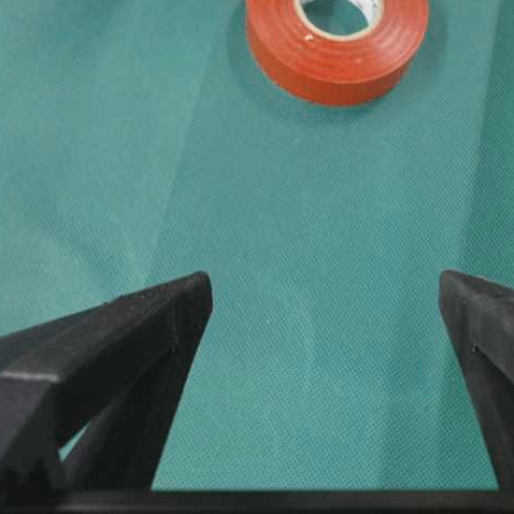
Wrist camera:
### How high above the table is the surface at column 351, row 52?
It's 19 millimetres up.

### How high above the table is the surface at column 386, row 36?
Its height is 19 millimetres.

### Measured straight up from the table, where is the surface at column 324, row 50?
Its height is 19 millimetres.

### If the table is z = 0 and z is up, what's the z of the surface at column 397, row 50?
It's 19 millimetres up.

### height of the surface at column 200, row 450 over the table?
Its height is 0 millimetres.

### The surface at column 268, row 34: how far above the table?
Its height is 19 millimetres.

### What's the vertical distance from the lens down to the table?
It's 258 millimetres up.

